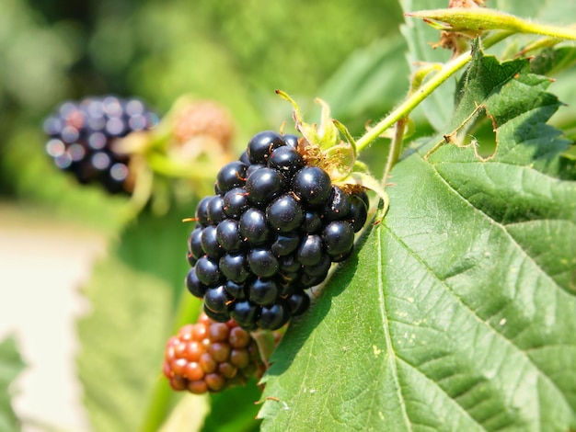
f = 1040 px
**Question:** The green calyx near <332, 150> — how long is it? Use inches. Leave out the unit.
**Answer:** 0.7

